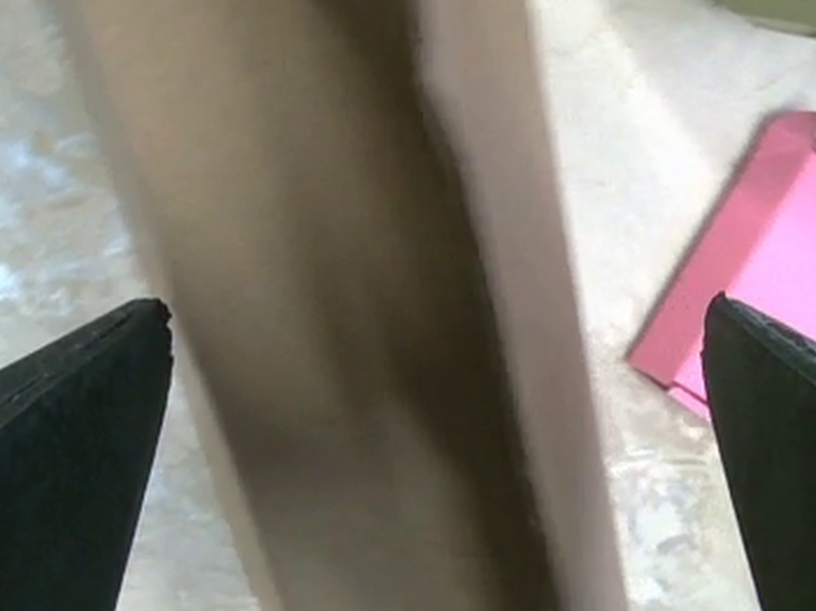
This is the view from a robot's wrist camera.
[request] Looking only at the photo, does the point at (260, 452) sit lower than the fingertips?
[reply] yes
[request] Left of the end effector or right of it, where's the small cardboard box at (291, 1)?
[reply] left
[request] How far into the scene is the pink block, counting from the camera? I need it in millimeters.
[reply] 402
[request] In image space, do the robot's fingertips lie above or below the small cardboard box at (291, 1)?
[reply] below
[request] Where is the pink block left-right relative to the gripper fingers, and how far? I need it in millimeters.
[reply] 158 right
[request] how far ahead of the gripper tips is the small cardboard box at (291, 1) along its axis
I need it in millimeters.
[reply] 16
